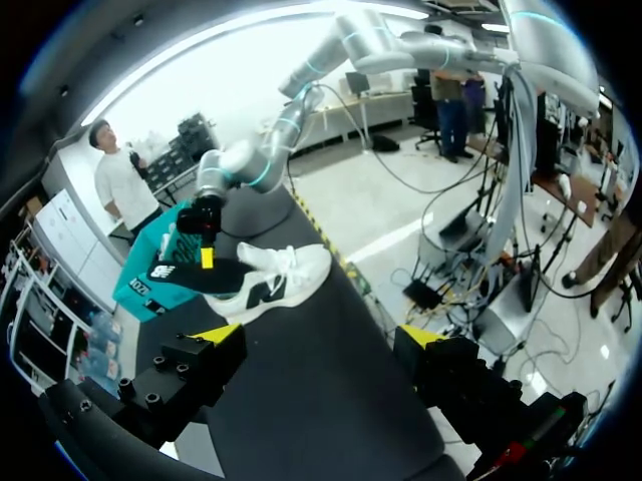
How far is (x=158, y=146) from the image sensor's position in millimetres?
2064

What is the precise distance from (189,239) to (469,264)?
1.322 m

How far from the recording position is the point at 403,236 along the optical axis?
5.136 ft

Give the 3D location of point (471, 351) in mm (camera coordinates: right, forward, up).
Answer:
(59, 59, -41)

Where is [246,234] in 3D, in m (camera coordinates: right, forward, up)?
(-0.250, 0.685, 0.036)

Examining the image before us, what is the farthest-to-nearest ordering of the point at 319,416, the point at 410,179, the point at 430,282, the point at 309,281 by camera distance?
the point at 410,179 > the point at 430,282 > the point at 309,281 > the point at 319,416

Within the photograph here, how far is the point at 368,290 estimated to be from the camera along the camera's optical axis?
127.0 cm

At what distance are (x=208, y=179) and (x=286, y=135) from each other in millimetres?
252

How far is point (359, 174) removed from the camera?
2.445 meters

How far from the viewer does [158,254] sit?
76.9 centimetres

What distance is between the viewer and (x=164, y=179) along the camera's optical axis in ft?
7.432

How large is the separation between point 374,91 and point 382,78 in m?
0.489

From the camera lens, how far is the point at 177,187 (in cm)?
273.5

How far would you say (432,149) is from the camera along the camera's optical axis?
2543 millimetres

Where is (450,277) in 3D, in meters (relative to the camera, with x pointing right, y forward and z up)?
(0.721, 1.005, -0.174)

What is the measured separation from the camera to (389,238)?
5.208ft

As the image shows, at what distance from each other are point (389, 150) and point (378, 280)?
2.245m

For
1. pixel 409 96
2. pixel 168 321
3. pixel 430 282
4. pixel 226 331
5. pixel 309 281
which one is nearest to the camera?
pixel 226 331

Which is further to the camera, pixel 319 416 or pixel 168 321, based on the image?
pixel 168 321

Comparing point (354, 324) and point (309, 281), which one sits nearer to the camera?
point (354, 324)

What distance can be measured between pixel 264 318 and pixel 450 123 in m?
2.725

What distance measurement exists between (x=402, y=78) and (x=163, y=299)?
468.8cm
